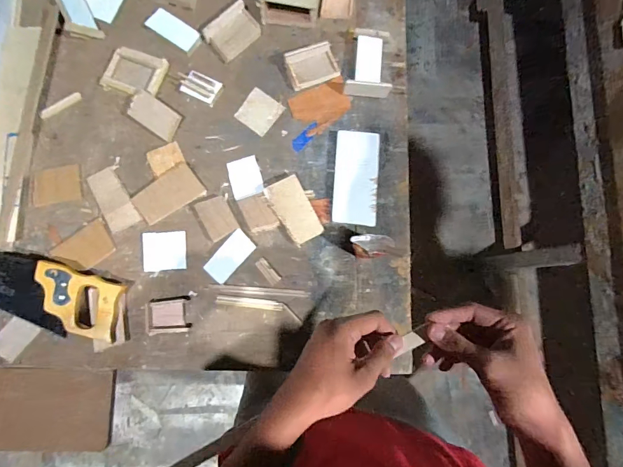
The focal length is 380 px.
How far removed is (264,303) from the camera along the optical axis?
25.33 inches

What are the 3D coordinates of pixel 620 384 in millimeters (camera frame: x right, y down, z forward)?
(648, 318, 810)

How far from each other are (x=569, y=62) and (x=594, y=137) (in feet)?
0.793

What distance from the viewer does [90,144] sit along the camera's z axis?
674mm

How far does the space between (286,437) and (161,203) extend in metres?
0.470

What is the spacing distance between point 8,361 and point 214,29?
0.670 meters

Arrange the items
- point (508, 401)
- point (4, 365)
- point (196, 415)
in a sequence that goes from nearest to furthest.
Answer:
point (508, 401) → point (4, 365) → point (196, 415)

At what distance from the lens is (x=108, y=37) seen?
0.698m

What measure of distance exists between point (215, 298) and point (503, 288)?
101.2 cm

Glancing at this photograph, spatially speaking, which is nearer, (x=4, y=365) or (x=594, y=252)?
(x=4, y=365)

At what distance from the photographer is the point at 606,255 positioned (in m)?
0.851

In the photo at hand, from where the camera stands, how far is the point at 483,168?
1539 mm

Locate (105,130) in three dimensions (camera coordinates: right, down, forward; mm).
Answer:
(-374, -187, 677)

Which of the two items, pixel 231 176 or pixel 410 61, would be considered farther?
pixel 410 61

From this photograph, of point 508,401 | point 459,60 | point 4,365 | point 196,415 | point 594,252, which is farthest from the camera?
point 459,60

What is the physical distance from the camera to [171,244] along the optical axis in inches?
25.77

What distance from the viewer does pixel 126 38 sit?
701 millimetres

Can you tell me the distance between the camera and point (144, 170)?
2.212ft

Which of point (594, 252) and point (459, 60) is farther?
point (459, 60)

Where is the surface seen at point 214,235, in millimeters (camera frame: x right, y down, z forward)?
(-168, 4, 649)

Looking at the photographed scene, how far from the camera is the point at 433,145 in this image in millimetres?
1623

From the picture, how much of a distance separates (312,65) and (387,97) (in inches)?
5.81

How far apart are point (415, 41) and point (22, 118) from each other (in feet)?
4.911
